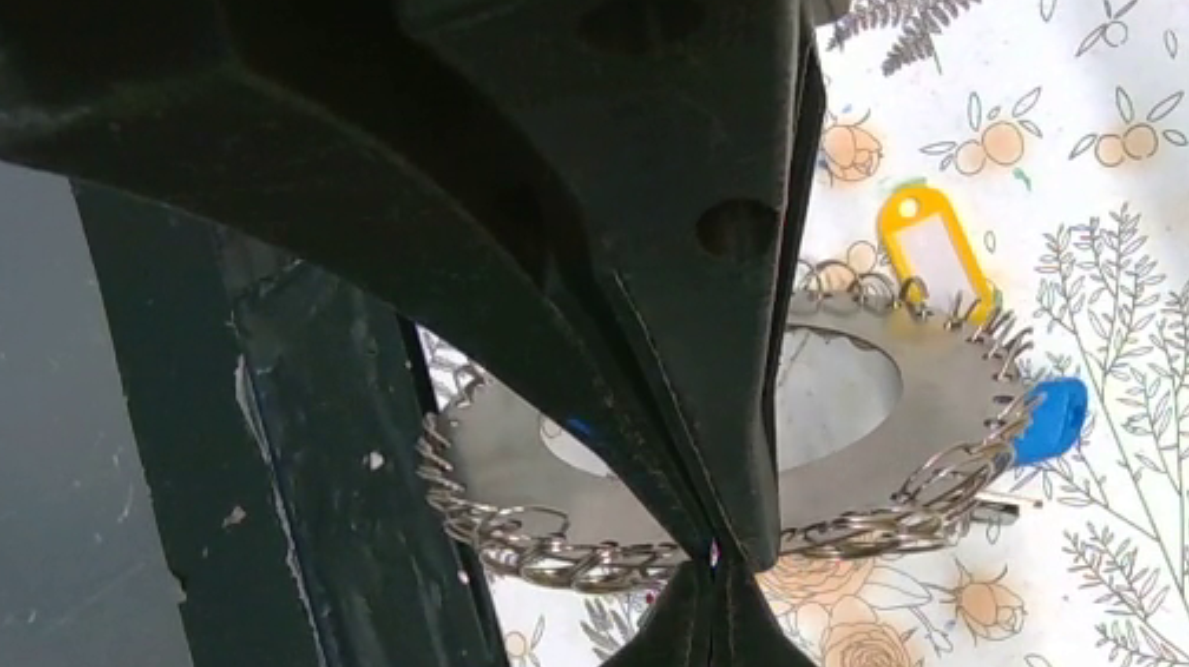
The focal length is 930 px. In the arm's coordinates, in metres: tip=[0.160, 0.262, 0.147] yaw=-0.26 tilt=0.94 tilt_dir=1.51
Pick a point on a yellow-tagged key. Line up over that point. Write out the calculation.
Yellow-tagged key: at (923, 234)
Where the gripper would land: (833, 544)
Error right in the picture ≈ 0.027 m
Error up in the picture ≈ 0.091 m
Picture right, in the arm's axes = (cos(yaw), sin(yaw)) = (cos(-0.26), sin(-0.26)) = (0.966, -0.257)
Picture up, in the arm's axes = (-sin(yaw), cos(yaw)) = (0.257, 0.966)
Move = error right · picture right + error up · picture up = 0.027 · (0.966, -0.257) + 0.091 · (0.257, 0.966) = (0.049, 0.081) m
New position = tip + move = (0.160, 0.262) + (0.049, 0.081) = (0.209, 0.343) m
Length of the move = √(0.049² + 0.081²) = 0.095 m
Already lined up (within 0.02 m)? 0.095 ≥ 0.02, so no
